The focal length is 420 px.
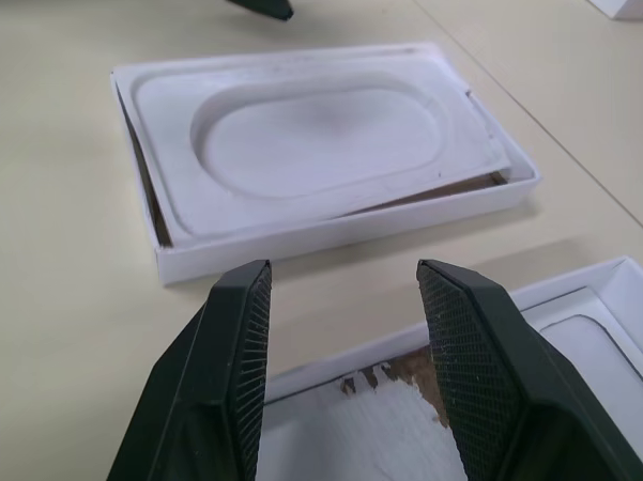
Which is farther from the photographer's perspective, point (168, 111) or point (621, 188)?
point (621, 188)

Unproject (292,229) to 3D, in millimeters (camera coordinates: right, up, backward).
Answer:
(-11, 4, -157)

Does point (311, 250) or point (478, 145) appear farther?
point (478, 145)

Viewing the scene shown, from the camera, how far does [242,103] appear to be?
0.679 ft

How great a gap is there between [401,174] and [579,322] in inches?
4.01

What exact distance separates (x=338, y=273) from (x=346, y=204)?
2.9 cm

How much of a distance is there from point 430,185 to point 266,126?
0.083 metres

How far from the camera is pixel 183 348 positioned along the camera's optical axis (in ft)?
0.221

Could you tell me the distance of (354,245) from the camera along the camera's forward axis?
178 millimetres

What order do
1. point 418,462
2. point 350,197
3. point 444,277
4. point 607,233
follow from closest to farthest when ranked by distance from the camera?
point 444,277, point 418,462, point 350,197, point 607,233

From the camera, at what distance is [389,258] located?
0.594ft

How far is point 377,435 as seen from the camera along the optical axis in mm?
136

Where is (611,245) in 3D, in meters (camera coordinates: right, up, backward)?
(0.153, -0.003, -0.226)

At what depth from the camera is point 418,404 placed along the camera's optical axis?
0.145 m

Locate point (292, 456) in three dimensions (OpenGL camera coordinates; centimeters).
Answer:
(-0.9, -6.5, -12.6)

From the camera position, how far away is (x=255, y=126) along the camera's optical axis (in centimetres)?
20.4

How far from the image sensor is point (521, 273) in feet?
0.649

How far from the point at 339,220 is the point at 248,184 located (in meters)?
0.044

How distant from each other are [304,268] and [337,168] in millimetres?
56

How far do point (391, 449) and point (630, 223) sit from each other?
0.662ft

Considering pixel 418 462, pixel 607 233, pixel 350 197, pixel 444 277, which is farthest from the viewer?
pixel 607 233

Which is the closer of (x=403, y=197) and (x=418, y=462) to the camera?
(x=418, y=462)

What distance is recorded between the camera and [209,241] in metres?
0.147
